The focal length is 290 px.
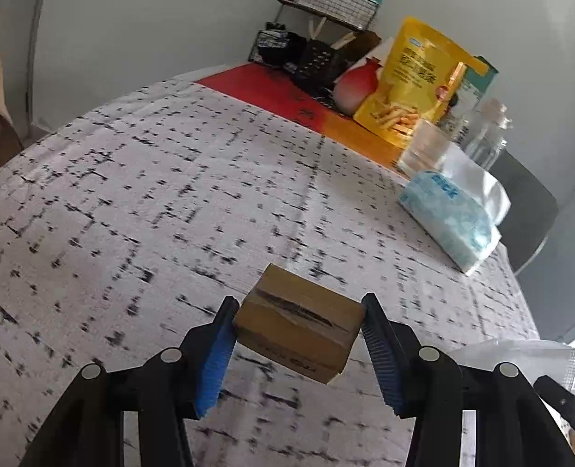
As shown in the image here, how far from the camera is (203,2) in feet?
2.178

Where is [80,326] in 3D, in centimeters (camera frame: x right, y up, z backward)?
(-11.0, -4.9, -11.5)

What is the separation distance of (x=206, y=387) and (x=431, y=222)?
0.334 m

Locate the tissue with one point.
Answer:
[520, 354]

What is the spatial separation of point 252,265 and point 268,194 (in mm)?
88

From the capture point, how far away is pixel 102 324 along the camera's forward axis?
0.402 ft

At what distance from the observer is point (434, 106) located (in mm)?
518

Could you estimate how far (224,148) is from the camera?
288 mm

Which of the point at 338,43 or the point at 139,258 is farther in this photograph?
the point at 338,43

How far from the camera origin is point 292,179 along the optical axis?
11.60 inches

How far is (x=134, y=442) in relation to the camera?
8.9 centimetres

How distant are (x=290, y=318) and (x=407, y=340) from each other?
0.043 meters

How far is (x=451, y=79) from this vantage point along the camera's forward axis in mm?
477

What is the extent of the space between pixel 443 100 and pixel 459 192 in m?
0.332

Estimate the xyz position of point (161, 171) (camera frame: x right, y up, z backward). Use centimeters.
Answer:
(-11.0, 5.3, -22.5)

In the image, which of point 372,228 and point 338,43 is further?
point 338,43

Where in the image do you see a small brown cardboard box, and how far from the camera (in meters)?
(298, 326), 0.099 meters

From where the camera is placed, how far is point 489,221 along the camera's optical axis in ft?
0.964

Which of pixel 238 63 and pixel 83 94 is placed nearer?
pixel 238 63
